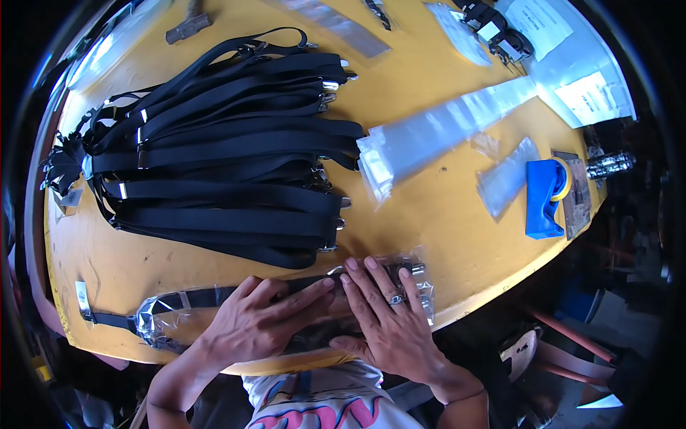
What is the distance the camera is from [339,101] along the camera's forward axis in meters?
0.284

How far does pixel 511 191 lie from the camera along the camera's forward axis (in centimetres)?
31.8

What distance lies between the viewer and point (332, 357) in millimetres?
308

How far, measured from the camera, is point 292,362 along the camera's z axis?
294mm

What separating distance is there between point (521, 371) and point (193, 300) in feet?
4.746

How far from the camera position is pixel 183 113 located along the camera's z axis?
21.8 cm

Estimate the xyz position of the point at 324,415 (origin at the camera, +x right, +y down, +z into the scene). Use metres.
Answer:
(-0.022, 0.273, 0.231)

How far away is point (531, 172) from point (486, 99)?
0.593ft

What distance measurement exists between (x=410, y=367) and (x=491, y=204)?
0.951 ft

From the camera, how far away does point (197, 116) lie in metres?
0.221

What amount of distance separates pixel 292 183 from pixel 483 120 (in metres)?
0.369

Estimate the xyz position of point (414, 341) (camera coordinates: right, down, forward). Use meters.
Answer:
(0.094, 0.142, 0.235)

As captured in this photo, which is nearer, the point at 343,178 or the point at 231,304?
the point at 231,304

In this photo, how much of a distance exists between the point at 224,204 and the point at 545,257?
70.6 cm

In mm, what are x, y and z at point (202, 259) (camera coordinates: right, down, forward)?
(-183, 43, 251)

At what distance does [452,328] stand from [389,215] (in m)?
1.134

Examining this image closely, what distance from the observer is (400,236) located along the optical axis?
288mm

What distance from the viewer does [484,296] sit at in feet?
1.140

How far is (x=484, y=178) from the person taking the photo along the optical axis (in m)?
0.310
